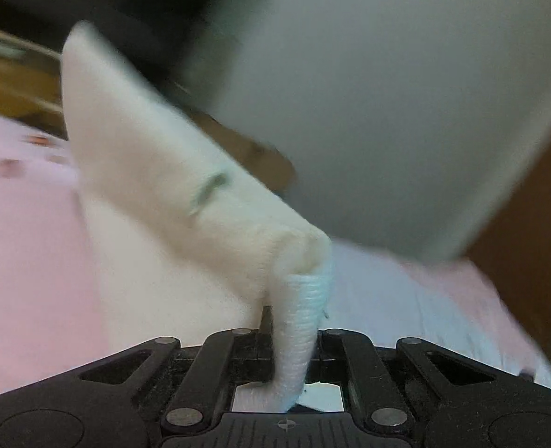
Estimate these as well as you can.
**Give the depth of the spot at pixel (380,311) relative to the camera.
(A) 0.248 m
(B) 0.511 m**
(B) 0.511 m

**Please compute the straight-line distance between the spot at pixel (95,20) and the spot at pixel (380,311).
(A) 0.834 m
(B) 0.386 m**
(A) 0.834 m

**I'd like to know the distance between the spot at pixel (401,8) and the spot at pixel (513,105).
(A) 0.812 m
(B) 1.470 m**
(A) 0.812 m

**depth from camera for the spot at pixel (95,20)
(A) 2.668 m
(B) 1.285 m
(C) 0.619 m**
(C) 0.619 m

